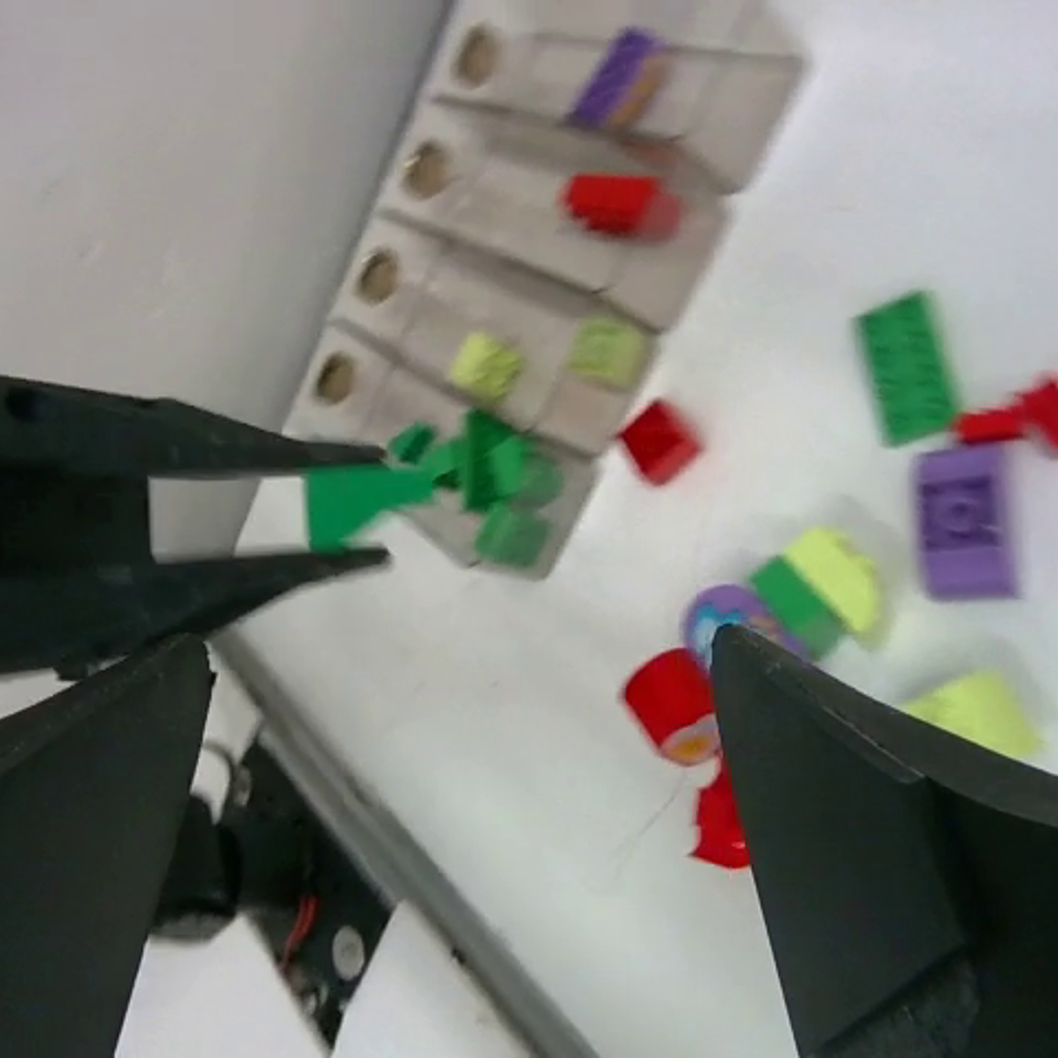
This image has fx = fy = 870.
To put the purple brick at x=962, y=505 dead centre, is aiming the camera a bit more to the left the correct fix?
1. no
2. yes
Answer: 1
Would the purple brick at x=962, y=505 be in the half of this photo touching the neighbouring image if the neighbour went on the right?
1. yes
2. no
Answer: 1
